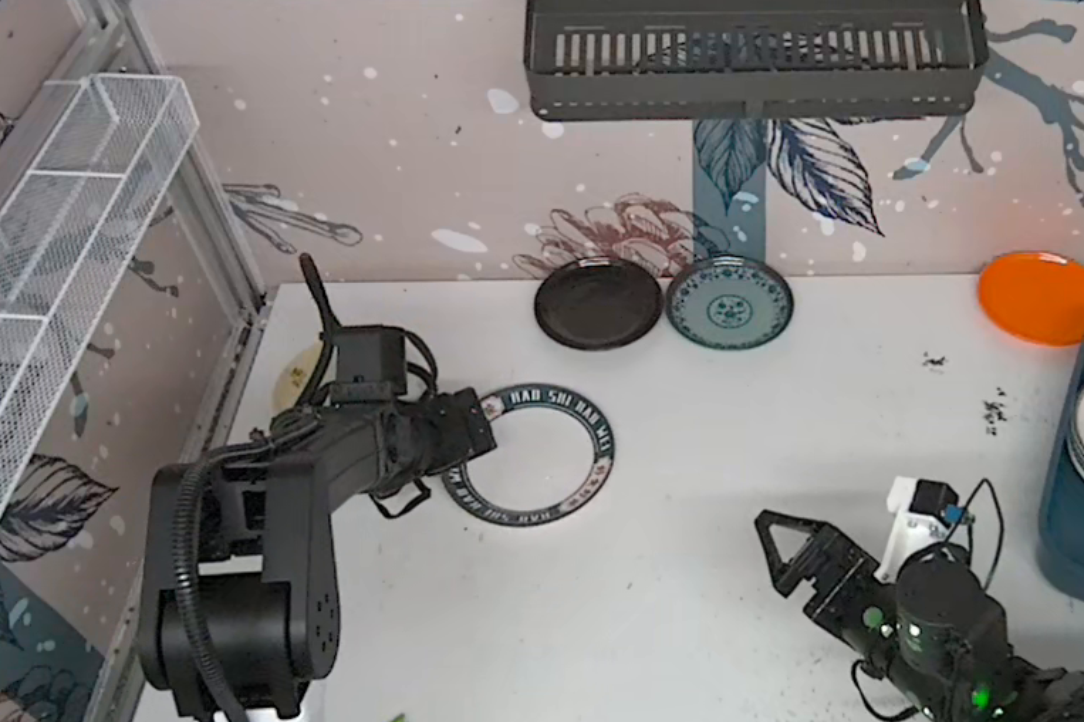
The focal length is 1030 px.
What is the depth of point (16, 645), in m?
0.864
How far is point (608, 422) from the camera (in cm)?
108.8
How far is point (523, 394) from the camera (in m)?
1.114
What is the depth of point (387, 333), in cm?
88.0
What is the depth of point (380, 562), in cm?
100.8
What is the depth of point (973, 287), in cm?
121.6
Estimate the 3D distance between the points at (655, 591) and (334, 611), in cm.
41.4
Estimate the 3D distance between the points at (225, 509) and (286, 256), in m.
0.697
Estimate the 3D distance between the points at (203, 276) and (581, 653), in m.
0.644
